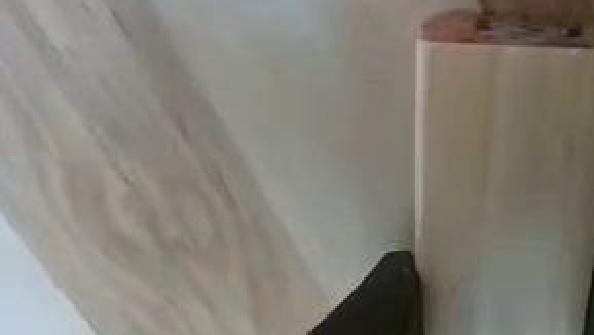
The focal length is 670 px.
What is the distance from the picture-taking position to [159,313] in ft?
0.41

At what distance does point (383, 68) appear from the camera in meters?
0.09

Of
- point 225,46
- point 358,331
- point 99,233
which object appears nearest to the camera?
point 358,331

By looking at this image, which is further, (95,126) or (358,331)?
(95,126)

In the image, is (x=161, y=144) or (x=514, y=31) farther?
(x=161, y=144)

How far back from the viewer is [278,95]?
99mm

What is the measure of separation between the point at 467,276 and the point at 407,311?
14 mm

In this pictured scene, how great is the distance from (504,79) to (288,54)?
0.03m

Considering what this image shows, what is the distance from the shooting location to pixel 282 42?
9.6 centimetres

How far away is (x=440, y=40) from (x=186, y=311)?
0.224ft

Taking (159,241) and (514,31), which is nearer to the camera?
(514,31)

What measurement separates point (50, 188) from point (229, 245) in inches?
1.18

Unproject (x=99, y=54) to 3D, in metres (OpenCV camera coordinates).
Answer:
(-0.028, -0.016, 0.104)

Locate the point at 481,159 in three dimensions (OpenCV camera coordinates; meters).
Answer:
(0.024, -0.001, 0.085)

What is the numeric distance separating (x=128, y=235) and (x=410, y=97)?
54mm

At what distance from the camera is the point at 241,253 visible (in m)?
0.11

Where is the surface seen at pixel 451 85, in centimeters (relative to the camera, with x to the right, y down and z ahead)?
(2.0, -1.1, 8.4)

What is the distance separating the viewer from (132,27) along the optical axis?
0.329 feet

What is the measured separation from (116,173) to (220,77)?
25 millimetres

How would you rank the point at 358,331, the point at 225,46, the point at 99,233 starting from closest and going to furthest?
the point at 358,331 < the point at 225,46 < the point at 99,233

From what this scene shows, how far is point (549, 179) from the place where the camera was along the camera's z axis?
0.08 meters

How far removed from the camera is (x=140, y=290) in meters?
0.12

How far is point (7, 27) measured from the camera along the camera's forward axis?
0.345 ft
